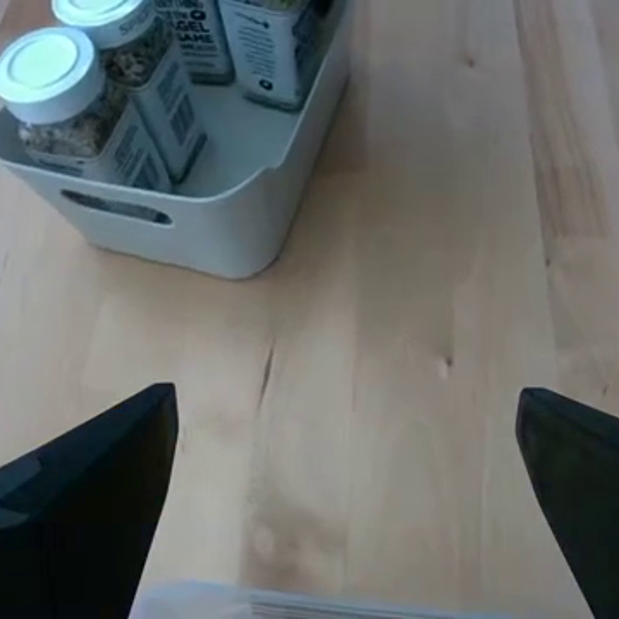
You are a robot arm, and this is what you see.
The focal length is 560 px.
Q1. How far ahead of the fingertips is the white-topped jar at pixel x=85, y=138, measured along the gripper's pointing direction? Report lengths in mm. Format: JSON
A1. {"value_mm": 158}

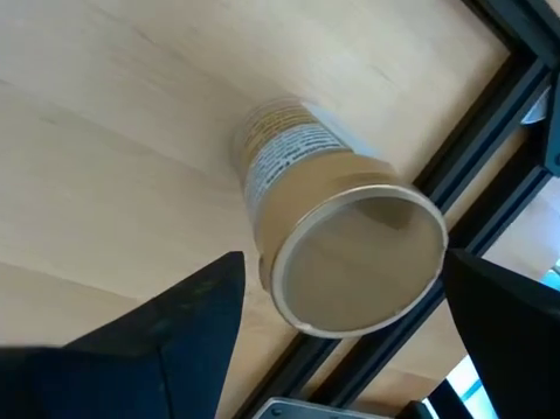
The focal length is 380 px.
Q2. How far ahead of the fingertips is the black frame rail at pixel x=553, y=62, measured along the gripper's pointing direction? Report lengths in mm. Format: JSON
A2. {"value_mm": 127}

